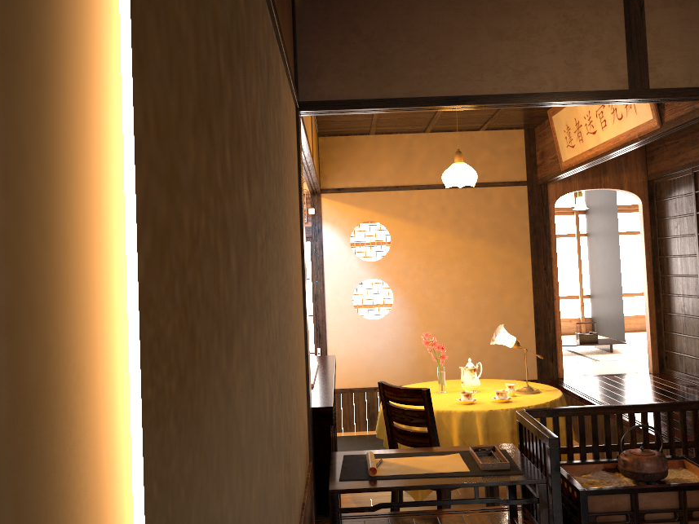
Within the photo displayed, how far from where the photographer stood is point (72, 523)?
65 centimetres

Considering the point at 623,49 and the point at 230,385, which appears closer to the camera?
the point at 230,385

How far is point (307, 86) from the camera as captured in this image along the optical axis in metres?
3.55

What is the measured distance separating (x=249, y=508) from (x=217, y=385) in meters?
0.40

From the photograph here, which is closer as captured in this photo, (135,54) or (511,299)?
(135,54)

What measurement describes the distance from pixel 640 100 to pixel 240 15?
276 cm

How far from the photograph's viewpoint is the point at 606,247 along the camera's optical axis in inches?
428

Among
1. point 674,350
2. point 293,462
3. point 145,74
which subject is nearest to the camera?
point 145,74

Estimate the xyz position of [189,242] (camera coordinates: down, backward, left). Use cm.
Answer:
(-2, -89, 20)

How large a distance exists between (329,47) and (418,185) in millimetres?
3980

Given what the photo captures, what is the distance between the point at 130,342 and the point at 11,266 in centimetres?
320

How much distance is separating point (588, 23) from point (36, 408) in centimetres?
358

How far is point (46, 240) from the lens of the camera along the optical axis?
605 millimetres

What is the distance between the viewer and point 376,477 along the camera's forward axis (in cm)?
304

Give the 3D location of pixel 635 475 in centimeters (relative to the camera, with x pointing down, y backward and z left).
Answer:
(89, -302, -119)

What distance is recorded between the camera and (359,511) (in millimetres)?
2933

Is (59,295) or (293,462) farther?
(293,462)

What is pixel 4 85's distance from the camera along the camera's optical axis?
532mm

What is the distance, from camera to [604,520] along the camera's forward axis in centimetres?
291

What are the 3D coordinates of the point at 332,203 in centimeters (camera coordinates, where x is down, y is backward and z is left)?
(-61, -744, 18)

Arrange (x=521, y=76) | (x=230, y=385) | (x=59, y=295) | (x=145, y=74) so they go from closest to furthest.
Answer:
(x=59, y=295) → (x=145, y=74) → (x=230, y=385) → (x=521, y=76)

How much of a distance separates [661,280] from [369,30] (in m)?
5.14

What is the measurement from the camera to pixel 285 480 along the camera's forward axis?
2.10m
